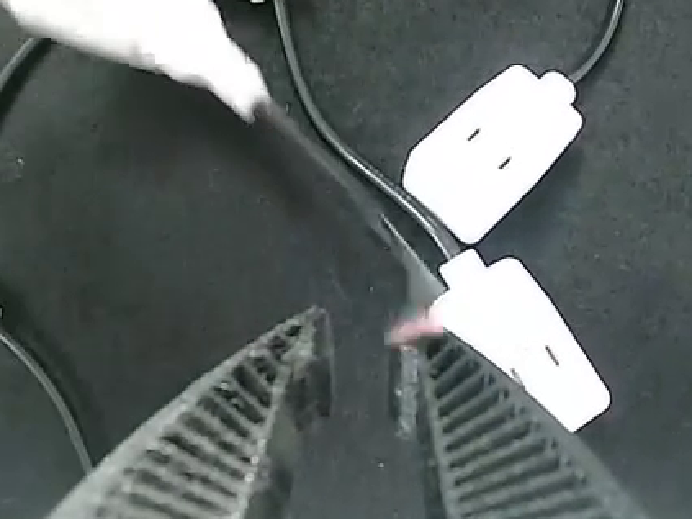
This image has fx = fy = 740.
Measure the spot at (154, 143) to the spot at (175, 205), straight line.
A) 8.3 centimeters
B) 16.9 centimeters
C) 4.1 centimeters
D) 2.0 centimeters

D

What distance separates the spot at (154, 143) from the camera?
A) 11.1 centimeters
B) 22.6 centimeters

B

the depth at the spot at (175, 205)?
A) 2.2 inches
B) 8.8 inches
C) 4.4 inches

B

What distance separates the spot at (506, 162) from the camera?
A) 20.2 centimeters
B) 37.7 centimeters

A

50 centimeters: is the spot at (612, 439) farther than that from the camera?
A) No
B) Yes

A

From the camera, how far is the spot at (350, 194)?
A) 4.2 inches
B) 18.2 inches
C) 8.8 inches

C

